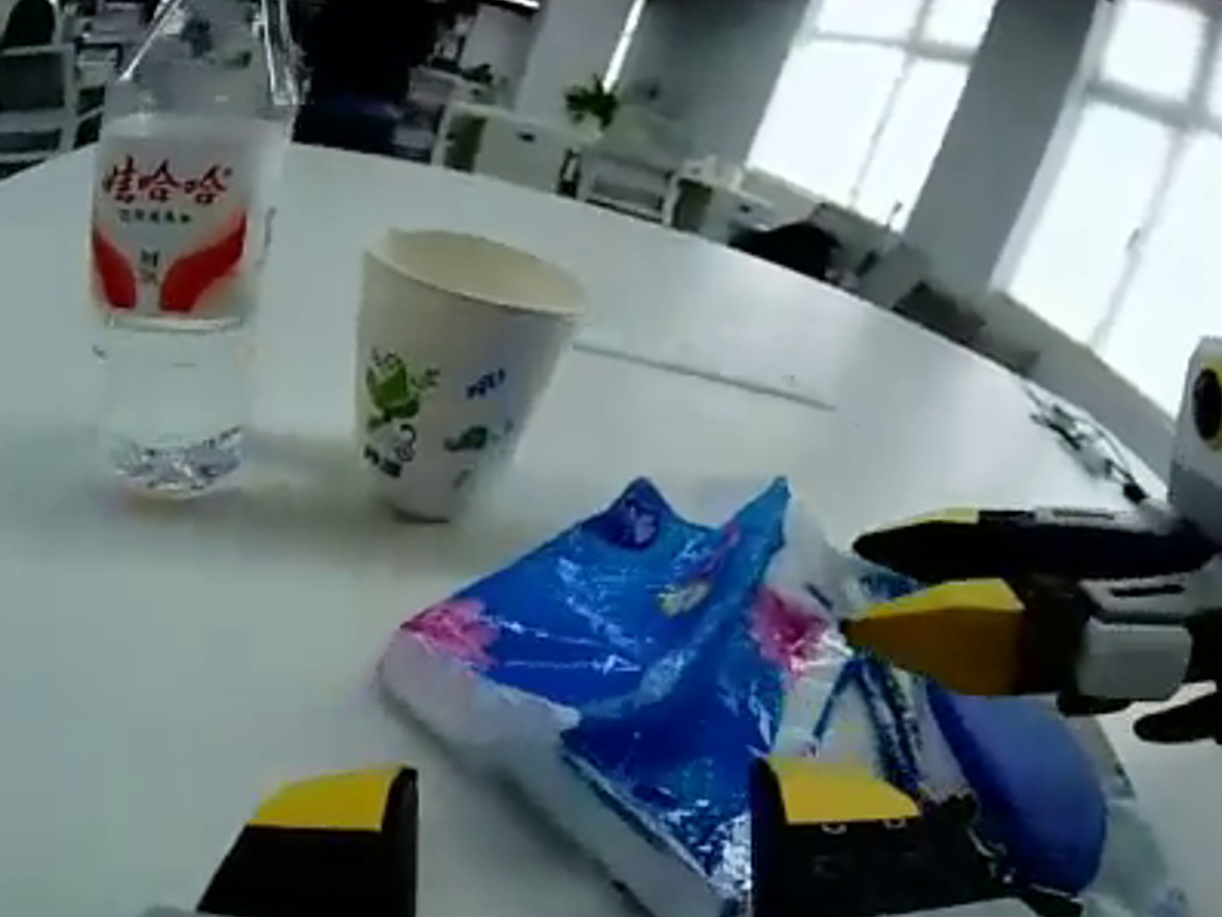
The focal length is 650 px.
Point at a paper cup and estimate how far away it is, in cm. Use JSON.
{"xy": [469, 318], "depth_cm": 16.6}
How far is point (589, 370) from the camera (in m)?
0.359
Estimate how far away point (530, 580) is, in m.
0.191
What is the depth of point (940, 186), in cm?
250.7
